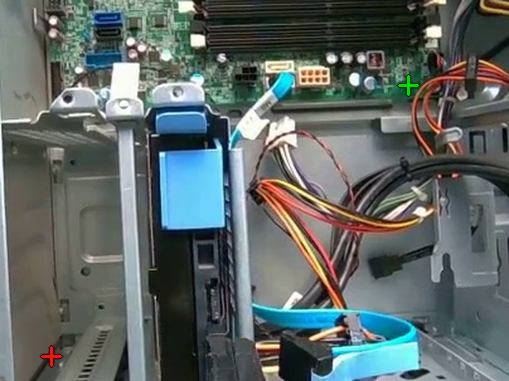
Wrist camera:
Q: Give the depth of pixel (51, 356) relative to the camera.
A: 0.276 meters.
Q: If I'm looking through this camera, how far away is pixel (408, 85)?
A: 0.320 meters.
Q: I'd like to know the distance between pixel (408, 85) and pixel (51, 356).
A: 0.269 meters.
